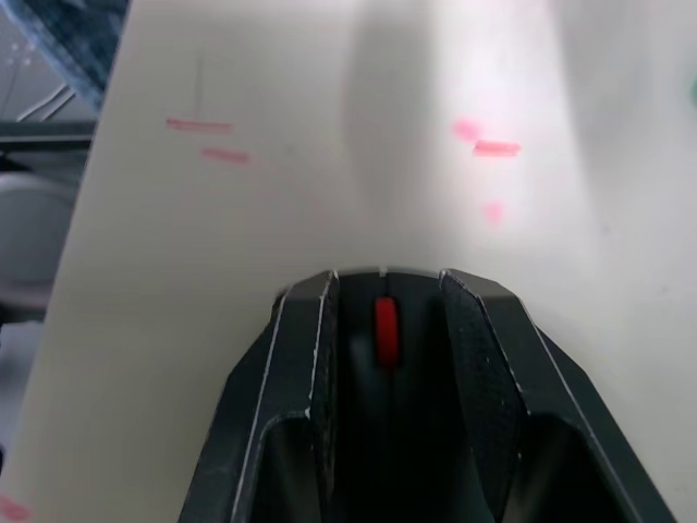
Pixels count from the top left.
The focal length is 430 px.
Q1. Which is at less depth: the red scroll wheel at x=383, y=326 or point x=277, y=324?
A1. Point x=277, y=324

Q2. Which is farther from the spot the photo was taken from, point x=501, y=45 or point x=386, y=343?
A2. Point x=501, y=45

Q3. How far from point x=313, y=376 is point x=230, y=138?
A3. About 98 millimetres

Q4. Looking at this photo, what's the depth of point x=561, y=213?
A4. About 129 millimetres

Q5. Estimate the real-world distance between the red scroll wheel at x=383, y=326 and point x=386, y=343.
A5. About 4 millimetres

